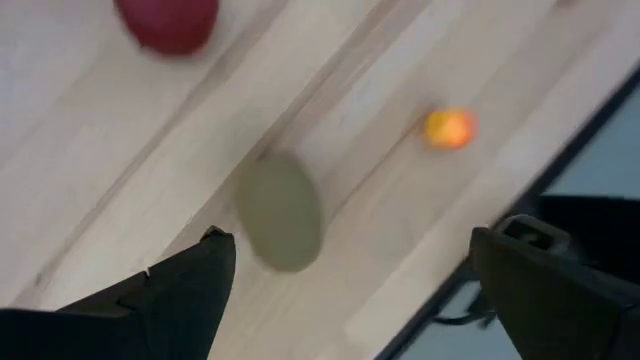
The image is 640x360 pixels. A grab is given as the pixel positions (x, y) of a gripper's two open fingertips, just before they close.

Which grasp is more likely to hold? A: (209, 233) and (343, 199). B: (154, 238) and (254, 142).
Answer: A

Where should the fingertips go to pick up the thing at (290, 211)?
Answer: [[225, 226], [327, 192]]

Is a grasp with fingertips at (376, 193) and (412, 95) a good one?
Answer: No

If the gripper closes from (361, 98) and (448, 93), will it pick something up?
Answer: No

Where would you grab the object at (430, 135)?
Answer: [[435, 161], [448, 93]]

